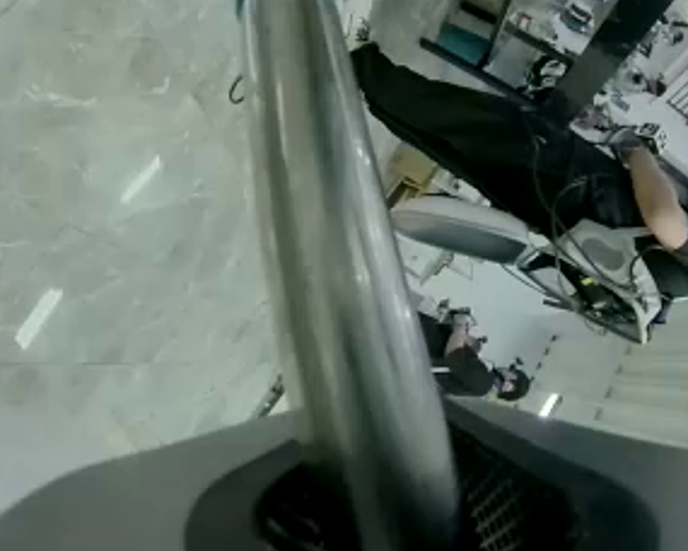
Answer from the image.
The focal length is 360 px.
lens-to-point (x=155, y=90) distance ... 71 cm
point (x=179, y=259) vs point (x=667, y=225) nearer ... Point (x=667, y=225)
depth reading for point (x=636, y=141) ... 83 cm
